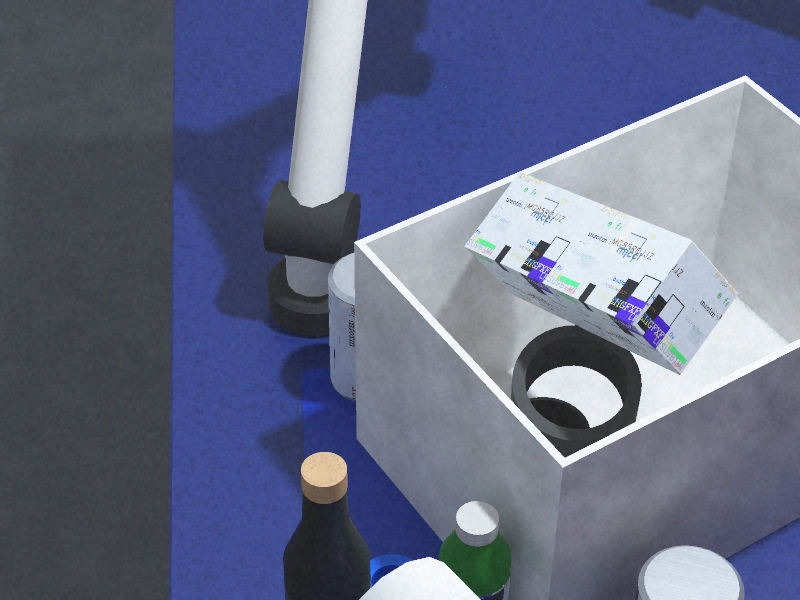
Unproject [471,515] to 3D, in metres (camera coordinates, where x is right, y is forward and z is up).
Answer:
(0.050, 1.280, -0.150)

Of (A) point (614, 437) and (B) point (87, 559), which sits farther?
(B) point (87, 559)

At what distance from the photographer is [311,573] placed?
1230 mm

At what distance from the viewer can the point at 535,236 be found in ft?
4.430

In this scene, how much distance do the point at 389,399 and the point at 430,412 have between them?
0.067m

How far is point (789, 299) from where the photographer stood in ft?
5.150

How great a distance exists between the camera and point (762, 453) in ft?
4.451

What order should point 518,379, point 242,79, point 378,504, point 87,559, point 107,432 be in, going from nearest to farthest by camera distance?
point 518,379 → point 378,504 → point 242,79 → point 87,559 → point 107,432

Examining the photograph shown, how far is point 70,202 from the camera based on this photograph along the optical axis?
2845 millimetres

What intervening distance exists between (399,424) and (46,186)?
157.4cm

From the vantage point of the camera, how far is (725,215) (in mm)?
1604

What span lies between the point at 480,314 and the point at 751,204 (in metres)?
0.261

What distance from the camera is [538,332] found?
1.560 m

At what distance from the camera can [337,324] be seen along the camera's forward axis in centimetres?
148.9

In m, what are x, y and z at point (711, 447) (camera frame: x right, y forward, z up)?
(0.222, 1.306, -0.105)

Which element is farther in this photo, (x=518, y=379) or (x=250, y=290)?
(x=250, y=290)

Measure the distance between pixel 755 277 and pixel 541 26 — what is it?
45.7 cm
